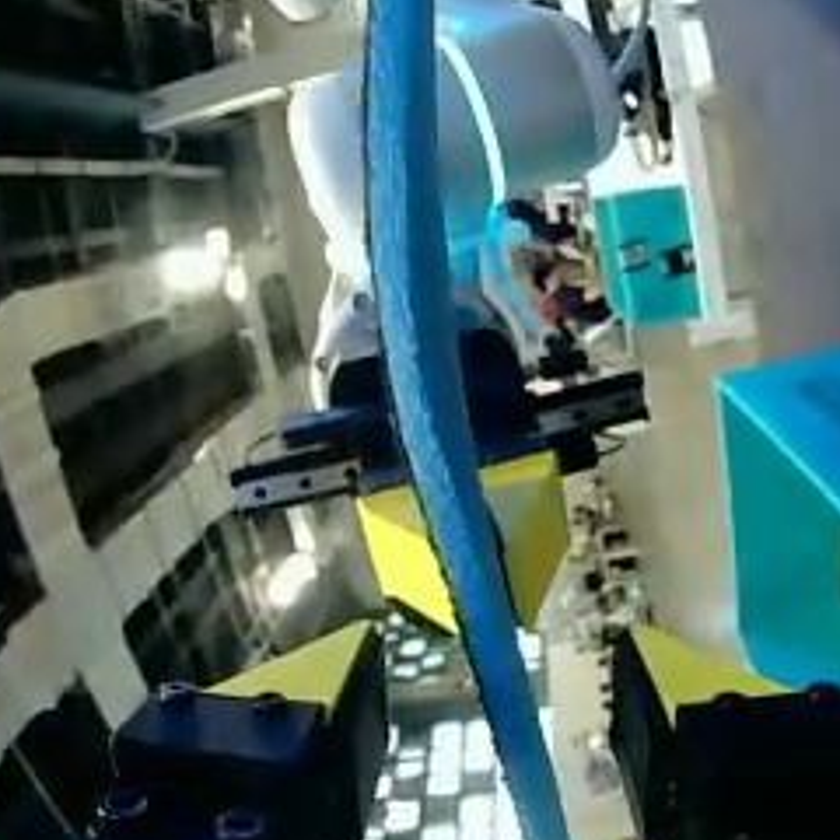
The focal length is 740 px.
> How far does the camera sit from the teal box @ (645,250), in metres? Leave out the unit.
1.50
> I'd like the real length of the teal box @ (645,250), please. (in metres) Leave out the unit.
0.28
> Check whether the teal box @ (645,250) measures more than 0.1 m from side to side. (Y/N)
Y.
